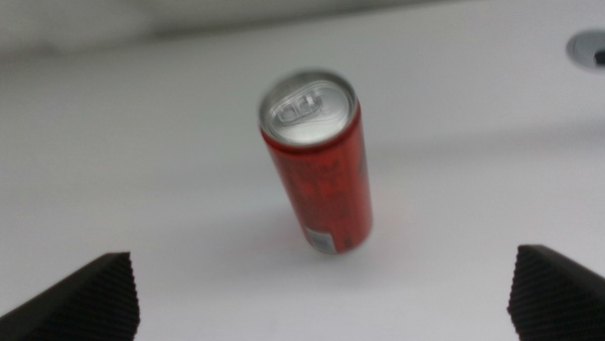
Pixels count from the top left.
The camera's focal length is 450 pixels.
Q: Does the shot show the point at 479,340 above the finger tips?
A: no
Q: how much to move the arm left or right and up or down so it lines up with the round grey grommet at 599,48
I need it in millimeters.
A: 256 to the right and 25 up
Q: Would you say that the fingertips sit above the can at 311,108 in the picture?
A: no
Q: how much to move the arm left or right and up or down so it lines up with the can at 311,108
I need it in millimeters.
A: 5 to the left and 15 up
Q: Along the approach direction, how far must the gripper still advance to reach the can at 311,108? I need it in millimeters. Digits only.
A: 136
